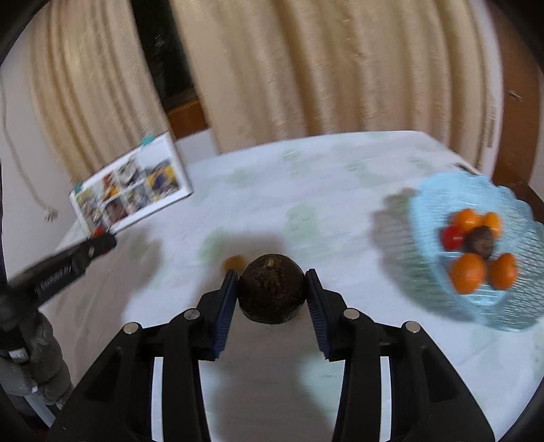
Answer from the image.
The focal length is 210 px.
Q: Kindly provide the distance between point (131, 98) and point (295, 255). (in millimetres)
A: 700 millimetres
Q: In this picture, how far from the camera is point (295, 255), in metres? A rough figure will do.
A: 0.23 metres
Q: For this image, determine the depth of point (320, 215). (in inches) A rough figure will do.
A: 11 inches
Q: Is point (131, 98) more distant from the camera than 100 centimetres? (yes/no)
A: no
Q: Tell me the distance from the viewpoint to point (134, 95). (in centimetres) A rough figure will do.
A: 48 centimetres
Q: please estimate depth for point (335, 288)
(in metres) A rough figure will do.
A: 0.19 metres
